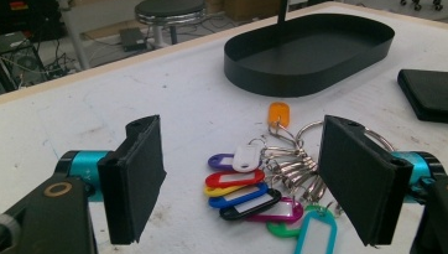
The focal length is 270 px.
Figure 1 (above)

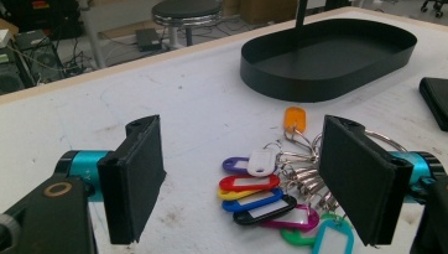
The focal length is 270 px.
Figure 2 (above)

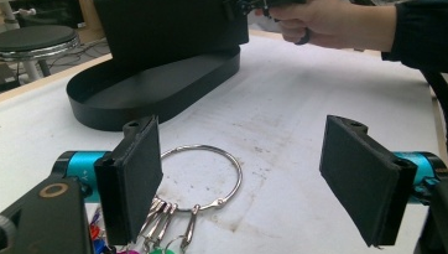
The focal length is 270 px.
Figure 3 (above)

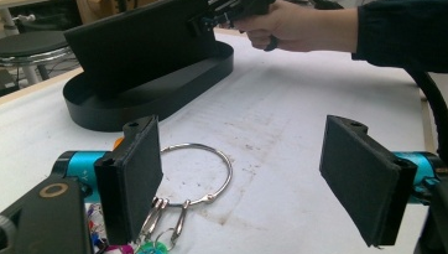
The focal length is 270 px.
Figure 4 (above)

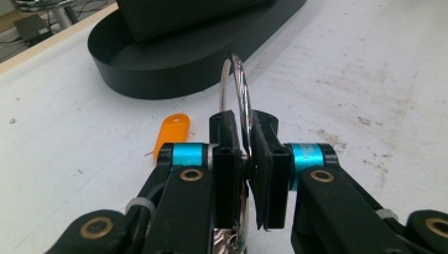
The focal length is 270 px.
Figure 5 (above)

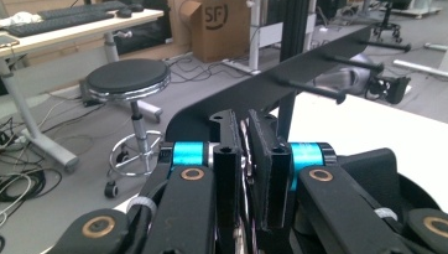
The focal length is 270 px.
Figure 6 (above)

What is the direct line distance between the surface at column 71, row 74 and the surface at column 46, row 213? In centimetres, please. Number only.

78.9

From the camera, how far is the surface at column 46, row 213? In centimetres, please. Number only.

109.9

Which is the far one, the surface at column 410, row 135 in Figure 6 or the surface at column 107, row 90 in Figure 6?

surface at column 107, row 90 in Figure 6

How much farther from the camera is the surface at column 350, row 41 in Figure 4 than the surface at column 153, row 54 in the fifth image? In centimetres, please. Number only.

11.3

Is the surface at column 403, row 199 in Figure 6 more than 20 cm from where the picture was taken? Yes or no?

yes

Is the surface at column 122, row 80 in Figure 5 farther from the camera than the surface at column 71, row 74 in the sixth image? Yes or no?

no

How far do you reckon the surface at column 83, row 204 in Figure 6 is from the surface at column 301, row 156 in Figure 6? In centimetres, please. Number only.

127.6

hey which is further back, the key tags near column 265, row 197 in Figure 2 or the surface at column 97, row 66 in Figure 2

surface at column 97, row 66 in Figure 2

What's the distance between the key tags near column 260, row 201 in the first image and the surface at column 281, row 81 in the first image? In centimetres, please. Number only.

16.3

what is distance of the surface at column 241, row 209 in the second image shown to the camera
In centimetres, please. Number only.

19.0

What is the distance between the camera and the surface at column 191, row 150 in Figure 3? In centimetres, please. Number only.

27.6

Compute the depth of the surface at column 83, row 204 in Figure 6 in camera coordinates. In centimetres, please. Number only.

114.2

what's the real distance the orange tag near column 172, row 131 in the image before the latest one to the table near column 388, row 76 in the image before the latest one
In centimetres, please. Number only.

17.8

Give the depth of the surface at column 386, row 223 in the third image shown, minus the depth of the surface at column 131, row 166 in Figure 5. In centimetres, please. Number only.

-10.7

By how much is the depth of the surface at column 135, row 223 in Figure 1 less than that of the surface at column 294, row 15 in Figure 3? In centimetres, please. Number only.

29.6

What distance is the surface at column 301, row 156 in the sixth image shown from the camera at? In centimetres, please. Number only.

8.4

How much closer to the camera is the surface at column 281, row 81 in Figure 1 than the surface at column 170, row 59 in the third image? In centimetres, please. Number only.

6.6

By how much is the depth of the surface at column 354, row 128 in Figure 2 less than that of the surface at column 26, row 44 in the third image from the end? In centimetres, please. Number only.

91.0

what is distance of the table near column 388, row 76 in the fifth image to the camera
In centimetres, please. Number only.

21.9

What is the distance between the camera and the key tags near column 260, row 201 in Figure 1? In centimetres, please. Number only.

19.4

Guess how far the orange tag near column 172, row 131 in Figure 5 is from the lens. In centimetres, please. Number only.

19.5

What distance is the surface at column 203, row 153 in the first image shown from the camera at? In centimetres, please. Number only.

25.0

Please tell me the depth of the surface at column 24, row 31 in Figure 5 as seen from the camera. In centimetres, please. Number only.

179.4

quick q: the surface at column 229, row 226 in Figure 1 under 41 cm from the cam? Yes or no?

yes

